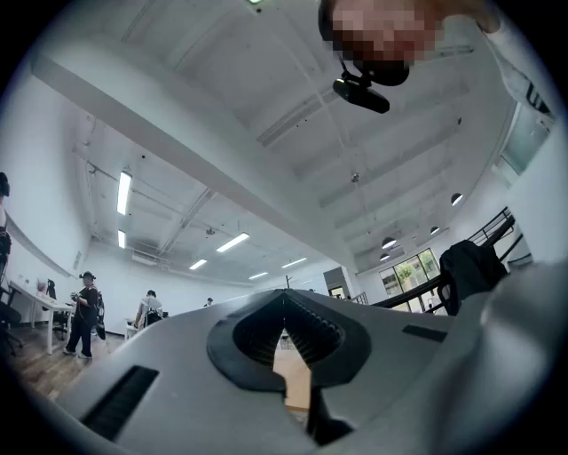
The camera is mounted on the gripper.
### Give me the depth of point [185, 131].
0.74 m

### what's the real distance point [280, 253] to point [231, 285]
3.47 m

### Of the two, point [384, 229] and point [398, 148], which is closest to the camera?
point [398, 148]

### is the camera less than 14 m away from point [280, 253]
yes

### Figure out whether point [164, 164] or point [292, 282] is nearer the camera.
point [164, 164]

